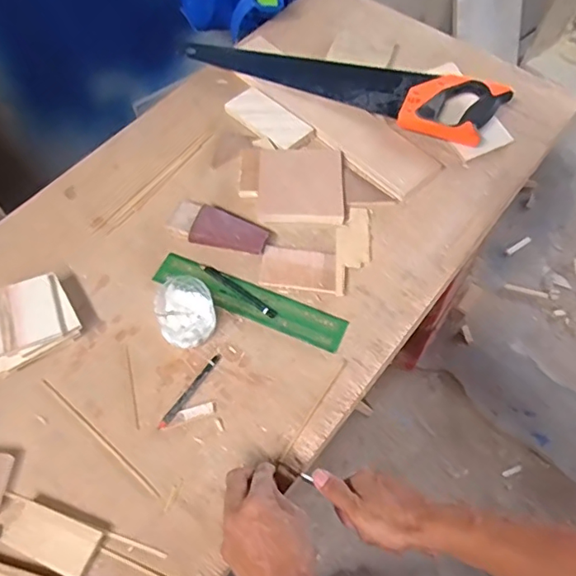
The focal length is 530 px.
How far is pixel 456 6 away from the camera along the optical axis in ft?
5.371

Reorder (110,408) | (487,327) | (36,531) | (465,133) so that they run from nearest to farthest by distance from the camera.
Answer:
(36,531)
(110,408)
(465,133)
(487,327)

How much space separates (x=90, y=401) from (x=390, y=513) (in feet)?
1.143

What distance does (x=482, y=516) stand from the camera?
0.449 metres

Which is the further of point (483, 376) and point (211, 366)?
point (483, 376)

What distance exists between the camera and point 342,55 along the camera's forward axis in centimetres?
87.4

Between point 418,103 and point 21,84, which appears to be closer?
point 418,103

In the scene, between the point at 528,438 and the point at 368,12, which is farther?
the point at 528,438

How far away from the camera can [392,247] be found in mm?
711

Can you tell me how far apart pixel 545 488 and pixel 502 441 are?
13.9 centimetres

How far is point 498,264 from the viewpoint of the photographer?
5.213 feet

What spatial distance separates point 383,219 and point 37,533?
545mm

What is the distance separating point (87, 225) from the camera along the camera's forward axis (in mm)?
722

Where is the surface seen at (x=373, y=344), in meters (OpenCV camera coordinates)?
(0.103, 0.068, 0.641)

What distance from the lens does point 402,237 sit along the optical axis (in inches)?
28.25

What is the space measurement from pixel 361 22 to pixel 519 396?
1.009 m

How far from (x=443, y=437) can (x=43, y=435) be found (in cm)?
106.2

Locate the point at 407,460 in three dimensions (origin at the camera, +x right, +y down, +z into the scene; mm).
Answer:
(303, 438, 1354)

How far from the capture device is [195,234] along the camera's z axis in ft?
2.298

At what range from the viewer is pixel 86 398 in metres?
0.606

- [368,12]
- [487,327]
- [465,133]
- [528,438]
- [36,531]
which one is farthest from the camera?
[487,327]

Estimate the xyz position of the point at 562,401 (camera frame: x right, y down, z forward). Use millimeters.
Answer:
(716, 296, 1388)

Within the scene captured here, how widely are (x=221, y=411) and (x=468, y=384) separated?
0.996m
